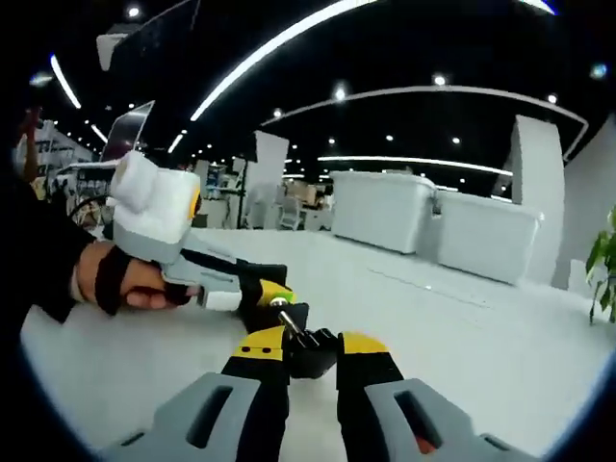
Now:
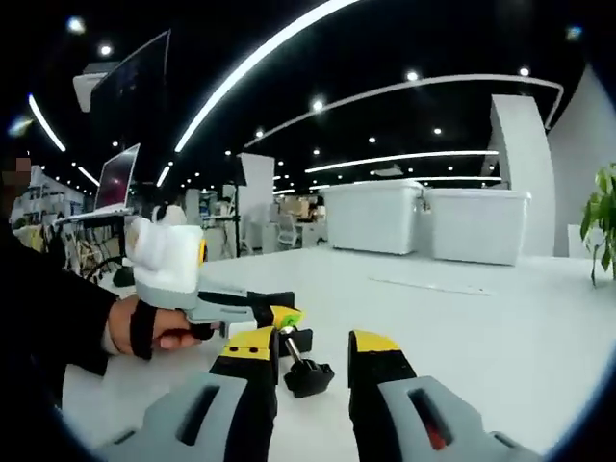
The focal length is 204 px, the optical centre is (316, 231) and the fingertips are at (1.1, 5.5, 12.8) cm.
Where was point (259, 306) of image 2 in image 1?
[247, 277]
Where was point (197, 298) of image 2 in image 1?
[179, 255]
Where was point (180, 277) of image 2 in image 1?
[164, 225]
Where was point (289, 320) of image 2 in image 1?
[279, 295]
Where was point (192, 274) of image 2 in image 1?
[178, 223]
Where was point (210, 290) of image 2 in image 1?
[195, 249]
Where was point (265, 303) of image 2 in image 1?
[254, 275]
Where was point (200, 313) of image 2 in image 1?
[178, 271]
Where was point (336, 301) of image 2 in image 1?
[332, 286]
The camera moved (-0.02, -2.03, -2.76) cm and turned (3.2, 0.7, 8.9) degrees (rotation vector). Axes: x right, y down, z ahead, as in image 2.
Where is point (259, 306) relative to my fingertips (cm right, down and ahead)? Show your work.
In image 1: (247, 277)
Lens distortion: too large to triangulate
Estimated depth ≈ 20.7 cm
Right of the camera ≈ -6.3 cm
Down from the camera ≈ 8.3 cm
Offset = (right, down, depth) - fingertips = (-6.3, 8.3, 20.7) - (1.1, 5.5, 12.8) = (-7.4, 2.8, 7.9) cm
Between the fingers? no
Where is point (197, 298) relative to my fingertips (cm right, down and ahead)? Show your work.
In image 1: (179, 255)
Lens distortion: too large to triangulate
Estimated depth ≈ 16.7 cm
Right of the camera ≈ -11.7 cm
Down from the camera ≈ 6.6 cm
Offset = (right, down, depth) - fingertips = (-11.7, 6.6, 16.7) - (1.1, 5.5, 12.8) = (-12.8, 1.1, 3.9) cm
Between the fingers? no
